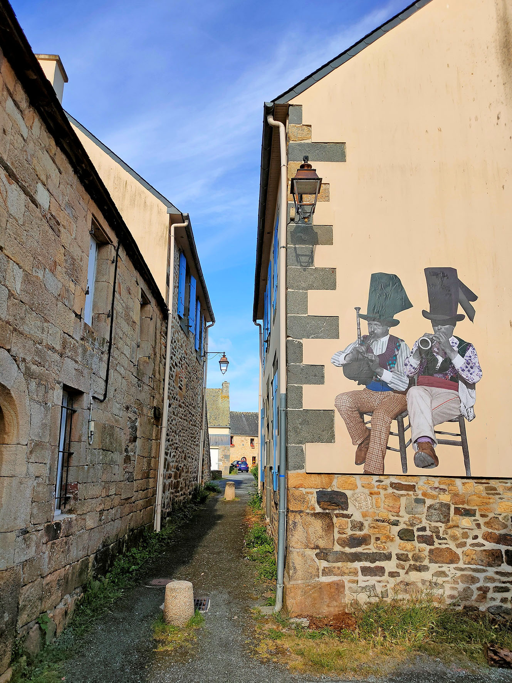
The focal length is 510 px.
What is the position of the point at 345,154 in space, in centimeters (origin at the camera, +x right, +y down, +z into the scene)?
(100, -208, 571)

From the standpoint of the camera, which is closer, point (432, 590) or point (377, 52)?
point (432, 590)

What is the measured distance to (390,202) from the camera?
5.63 meters

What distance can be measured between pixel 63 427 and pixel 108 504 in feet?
4.87

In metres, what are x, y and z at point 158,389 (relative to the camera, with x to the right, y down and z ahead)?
(-1.63, 0.79, 8.53)

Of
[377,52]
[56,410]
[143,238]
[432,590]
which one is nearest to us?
[56,410]

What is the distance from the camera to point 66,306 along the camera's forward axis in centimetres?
435

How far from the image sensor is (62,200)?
4.28m

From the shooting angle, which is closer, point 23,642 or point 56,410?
point 23,642

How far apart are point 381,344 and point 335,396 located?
0.73 meters

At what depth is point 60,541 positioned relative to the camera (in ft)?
13.7

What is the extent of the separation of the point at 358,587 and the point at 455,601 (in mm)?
915

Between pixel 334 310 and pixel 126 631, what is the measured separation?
356 cm

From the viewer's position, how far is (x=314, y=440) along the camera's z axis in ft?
16.7

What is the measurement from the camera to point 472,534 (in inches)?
195

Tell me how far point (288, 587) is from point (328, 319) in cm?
263

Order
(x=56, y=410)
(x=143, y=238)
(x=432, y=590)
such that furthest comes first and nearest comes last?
(x=143, y=238)
(x=432, y=590)
(x=56, y=410)

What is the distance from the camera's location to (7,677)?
3143mm

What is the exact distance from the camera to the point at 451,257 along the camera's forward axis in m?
5.52

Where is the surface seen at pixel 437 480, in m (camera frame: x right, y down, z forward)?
(1.79, 1.37, 5.03)

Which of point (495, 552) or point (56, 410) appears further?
point (495, 552)

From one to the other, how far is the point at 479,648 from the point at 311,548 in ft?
5.18

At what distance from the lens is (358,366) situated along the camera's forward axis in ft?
17.2
